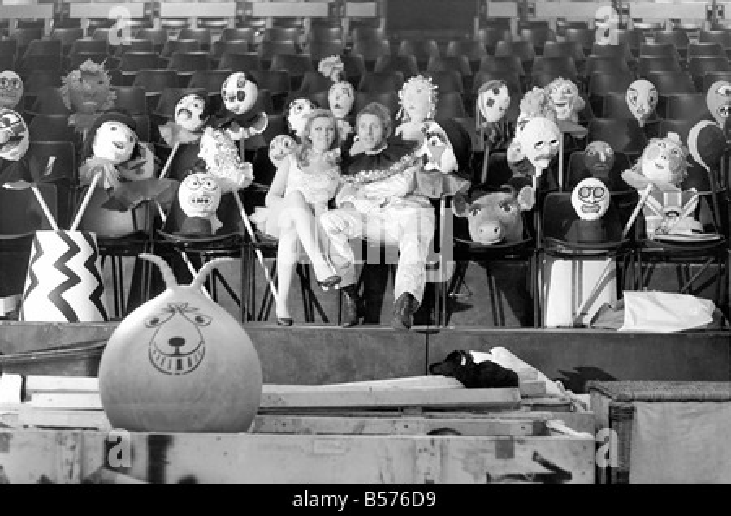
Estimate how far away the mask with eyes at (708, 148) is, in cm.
800.0
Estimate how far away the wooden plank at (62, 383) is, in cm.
476.2
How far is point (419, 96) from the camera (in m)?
7.840
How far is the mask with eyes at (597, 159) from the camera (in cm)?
789.8
